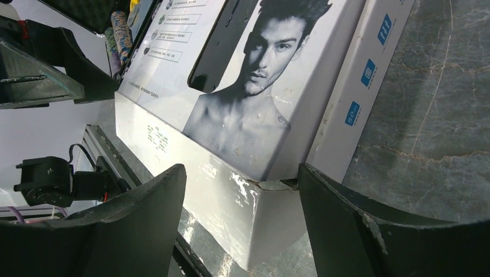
1. The distance from the gripper fingertips to the box at 244,204 is what? Tell me briefly.
The Euclidean distance from the gripper fingertips to the box at 244,204 is 2.1 centimeters.
